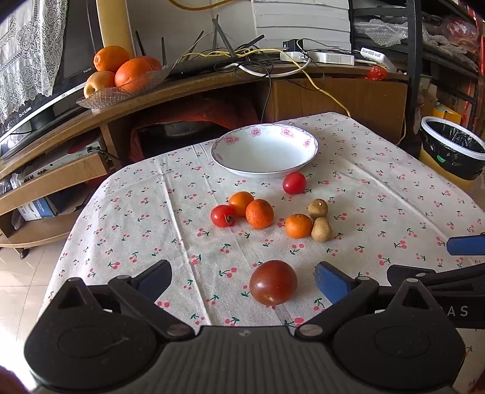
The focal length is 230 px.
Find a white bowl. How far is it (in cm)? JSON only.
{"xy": [264, 151], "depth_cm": 39.2}
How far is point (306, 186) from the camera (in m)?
0.317
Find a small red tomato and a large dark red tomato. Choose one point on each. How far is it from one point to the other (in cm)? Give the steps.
Small red tomato: pixel (294, 182), depth: about 29.5 cm
Large dark red tomato: pixel (272, 282), depth: about 17.3 cm
Difference across the image: about 10.5 cm
Depth difference = 29.5 - 17.3 = 12.2 cm
Total distance = sqrt(difference across the image^2 + depth difference^2) = sqrt(10.5^2 + 12.2^2) = 16.1 cm
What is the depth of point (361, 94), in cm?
47.1
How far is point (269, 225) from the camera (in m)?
0.260
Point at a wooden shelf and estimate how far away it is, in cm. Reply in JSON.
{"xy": [212, 81], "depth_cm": 40.4}
